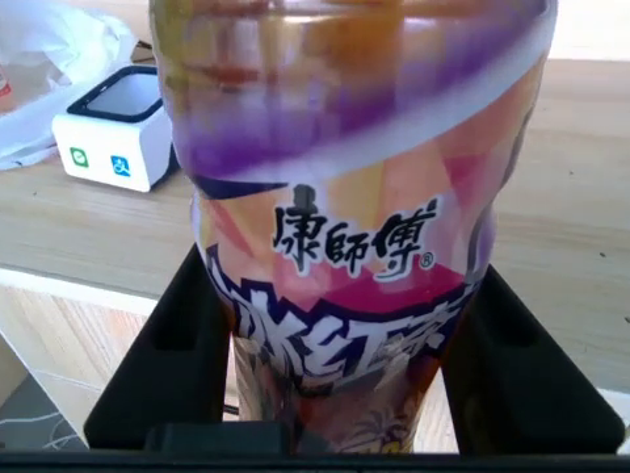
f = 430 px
Question: Say the depth of pixel (355, 417). A rough figure will do.
Answer: 10 centimeters

Question: what's the real distance pixel (355, 417) to pixel (536, 277)
A rough figure will do.
Answer: 24 centimeters

Question: Distance of pixel (96, 154) relative to pixel (38, 259)? A rough figure will do.
Answer: 9 centimeters

Question: From the camera, how far is pixel (38, 259)? A rough figure will do.
Answer: 32 centimeters

Question: Work out how far pixel (536, 277) is from the camera's viewpoint. A rough figure will do.
Answer: 30 centimeters

Question: the depth at pixel (164, 260)? A rough figure will do.
Answer: 31 centimeters

